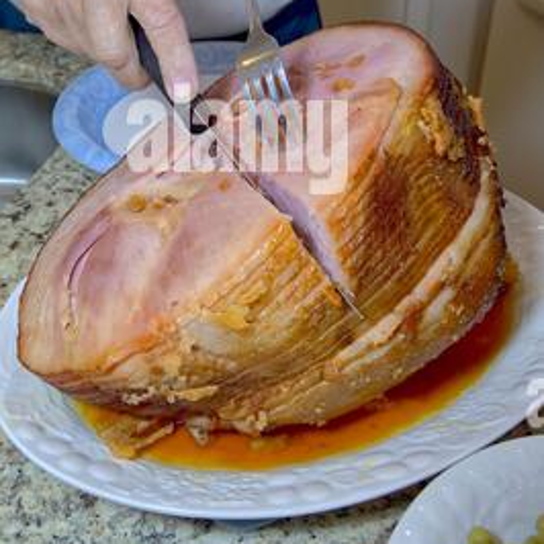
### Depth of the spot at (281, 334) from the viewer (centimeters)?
70.2 cm

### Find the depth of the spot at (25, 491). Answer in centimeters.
73.5 cm

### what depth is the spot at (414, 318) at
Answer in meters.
0.728 m

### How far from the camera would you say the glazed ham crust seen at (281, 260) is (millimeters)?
694 mm

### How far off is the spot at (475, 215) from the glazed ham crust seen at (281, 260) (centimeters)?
12.1 cm

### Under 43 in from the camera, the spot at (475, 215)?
Yes

